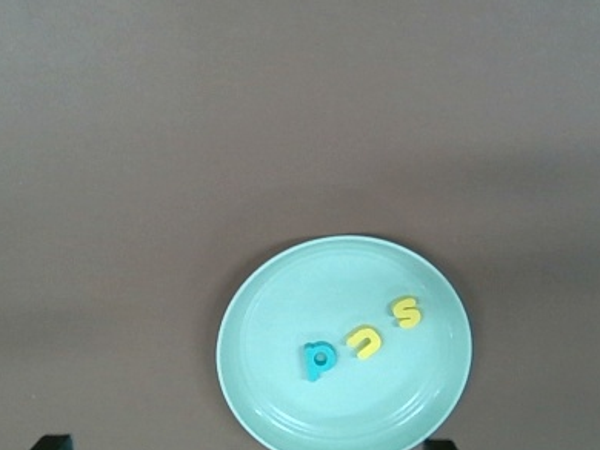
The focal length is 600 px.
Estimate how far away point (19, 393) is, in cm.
49.1
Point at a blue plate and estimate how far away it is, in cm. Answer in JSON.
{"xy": [325, 406], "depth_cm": 49.5}
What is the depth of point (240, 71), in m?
0.427
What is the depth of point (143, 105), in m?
0.432
